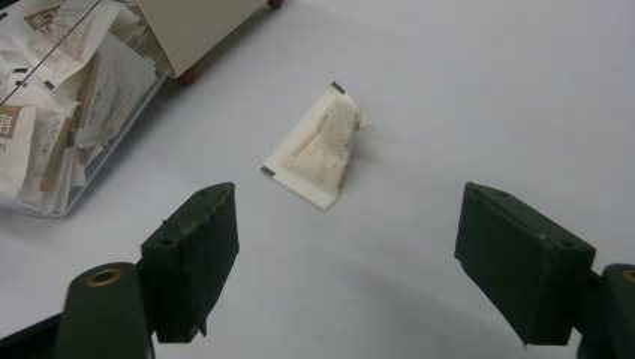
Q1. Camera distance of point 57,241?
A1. About 17.8 cm from the camera.

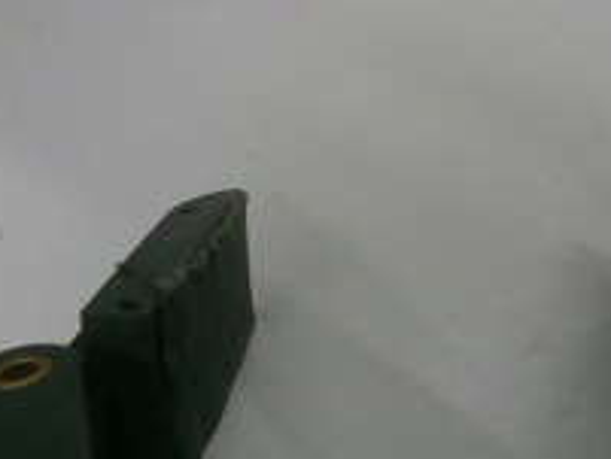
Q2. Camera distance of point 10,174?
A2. About 12.8 cm from the camera.

